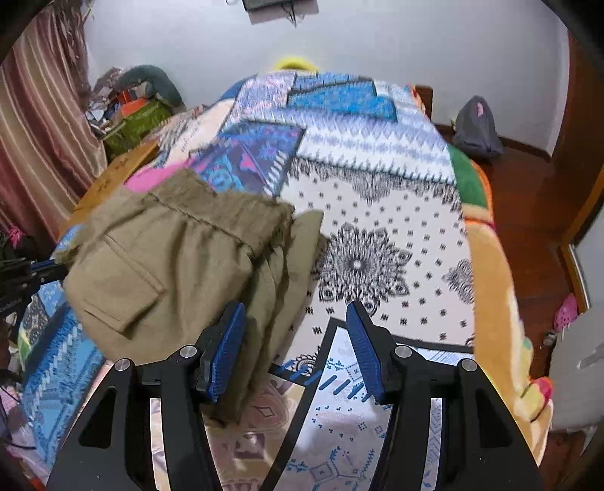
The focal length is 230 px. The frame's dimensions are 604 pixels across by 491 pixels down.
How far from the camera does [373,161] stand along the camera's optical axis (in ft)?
0.95

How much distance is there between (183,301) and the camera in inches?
5.27

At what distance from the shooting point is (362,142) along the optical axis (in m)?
0.30

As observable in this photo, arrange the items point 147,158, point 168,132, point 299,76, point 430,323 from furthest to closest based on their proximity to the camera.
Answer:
1. point 168,132
2. point 147,158
3. point 299,76
4. point 430,323

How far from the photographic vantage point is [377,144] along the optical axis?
0.30 m

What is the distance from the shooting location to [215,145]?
34.2 centimetres

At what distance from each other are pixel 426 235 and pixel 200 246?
8.51 inches

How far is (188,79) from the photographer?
1238 mm

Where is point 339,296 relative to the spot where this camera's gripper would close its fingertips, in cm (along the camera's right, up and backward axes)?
(3.7, -0.3, -6.5)

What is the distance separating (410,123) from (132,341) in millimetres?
449

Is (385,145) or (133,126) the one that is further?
(133,126)

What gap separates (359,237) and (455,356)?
0.15 metres

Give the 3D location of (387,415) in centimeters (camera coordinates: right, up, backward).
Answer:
(6.3, -11.3, -12.1)

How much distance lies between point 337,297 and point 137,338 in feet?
0.52

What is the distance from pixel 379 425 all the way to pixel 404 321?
0.09 metres

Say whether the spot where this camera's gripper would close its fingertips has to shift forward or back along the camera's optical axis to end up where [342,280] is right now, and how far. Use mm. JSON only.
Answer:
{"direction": "forward", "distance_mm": 76}

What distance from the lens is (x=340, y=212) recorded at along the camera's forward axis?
262mm

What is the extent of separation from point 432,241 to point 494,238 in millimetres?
108

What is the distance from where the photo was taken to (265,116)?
339 millimetres

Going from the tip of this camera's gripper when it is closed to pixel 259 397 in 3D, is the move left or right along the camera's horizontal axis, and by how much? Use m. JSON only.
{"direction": "left", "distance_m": 0.024}

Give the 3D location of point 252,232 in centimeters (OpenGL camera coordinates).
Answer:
(-3.0, 1.2, -16.5)

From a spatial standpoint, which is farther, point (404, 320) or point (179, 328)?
point (404, 320)

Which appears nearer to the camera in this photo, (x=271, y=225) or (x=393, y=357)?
(x=393, y=357)

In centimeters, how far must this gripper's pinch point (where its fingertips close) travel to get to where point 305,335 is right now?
4.4

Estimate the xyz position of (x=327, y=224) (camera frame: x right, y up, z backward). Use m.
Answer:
(0.036, 0.029, -0.254)

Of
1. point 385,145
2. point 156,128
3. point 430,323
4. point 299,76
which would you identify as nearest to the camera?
point 430,323

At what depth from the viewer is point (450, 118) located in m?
1.15
